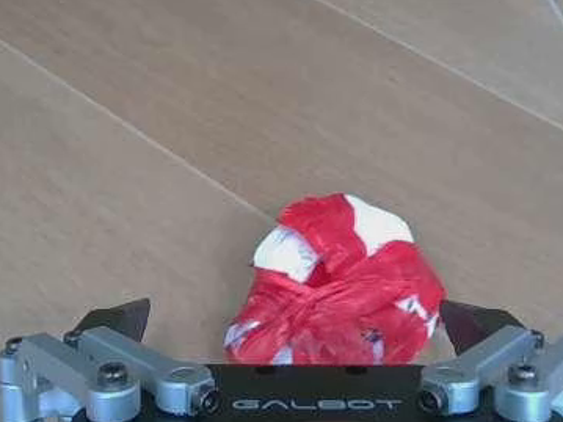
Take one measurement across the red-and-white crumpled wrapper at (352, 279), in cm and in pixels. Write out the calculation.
Physical size ≈ 7.4 cm
Endpoints: (253, 279), (439, 279)
Size in the image = 439 - 253 = 186 px
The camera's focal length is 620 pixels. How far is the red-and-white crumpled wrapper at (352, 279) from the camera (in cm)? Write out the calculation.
Depth = focal length · physical size / size in the image = 620 · 7.4 / 186 = 24.7 cm
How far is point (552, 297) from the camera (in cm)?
26.9
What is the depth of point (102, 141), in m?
0.299
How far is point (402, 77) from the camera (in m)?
0.336
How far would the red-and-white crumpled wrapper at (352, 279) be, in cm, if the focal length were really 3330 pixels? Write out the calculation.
Depth = focal length · physical size / size in the image = 3330 · 7.4 / 186 = 132.5 cm
